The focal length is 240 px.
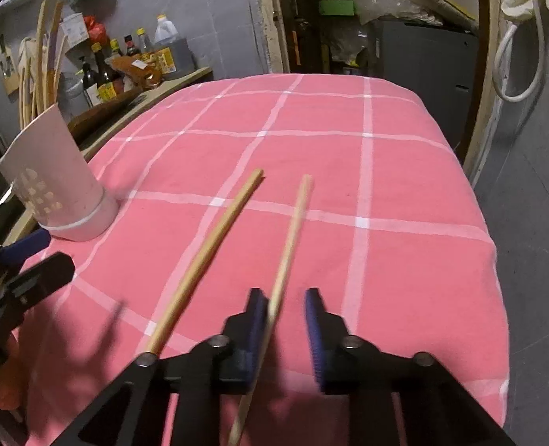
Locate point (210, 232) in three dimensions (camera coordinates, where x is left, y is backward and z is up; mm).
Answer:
(44, -164, -6)

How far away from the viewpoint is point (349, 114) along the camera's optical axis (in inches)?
9.35

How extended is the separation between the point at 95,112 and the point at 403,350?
61.3cm

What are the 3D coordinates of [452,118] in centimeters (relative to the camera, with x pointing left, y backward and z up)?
(-82.9, -83.3, 50.4)

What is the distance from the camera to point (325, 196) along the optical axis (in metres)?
0.169

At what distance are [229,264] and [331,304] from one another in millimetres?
64

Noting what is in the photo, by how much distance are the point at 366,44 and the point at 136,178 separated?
1850mm

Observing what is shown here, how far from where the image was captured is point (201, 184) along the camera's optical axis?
202 mm

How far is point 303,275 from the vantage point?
0.131 m

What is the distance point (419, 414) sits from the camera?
4.4 cm

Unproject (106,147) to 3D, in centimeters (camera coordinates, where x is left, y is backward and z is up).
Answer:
(26.8, -30.7, 12.4)

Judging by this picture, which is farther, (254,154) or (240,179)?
(254,154)

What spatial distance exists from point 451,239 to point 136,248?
0.226 metres

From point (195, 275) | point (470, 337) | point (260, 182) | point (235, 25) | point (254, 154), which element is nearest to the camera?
point (470, 337)

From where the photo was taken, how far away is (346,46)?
141.5cm

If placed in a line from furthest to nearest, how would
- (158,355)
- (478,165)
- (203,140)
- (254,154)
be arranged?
(478,165), (203,140), (254,154), (158,355)

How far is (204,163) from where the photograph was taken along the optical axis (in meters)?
0.221

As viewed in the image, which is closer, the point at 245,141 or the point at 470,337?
the point at 470,337

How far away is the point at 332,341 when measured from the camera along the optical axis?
7.7cm

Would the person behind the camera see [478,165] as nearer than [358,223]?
No

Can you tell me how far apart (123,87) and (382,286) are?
37.42 inches

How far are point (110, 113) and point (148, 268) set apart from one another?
0.529 m

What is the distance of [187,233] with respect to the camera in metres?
0.167
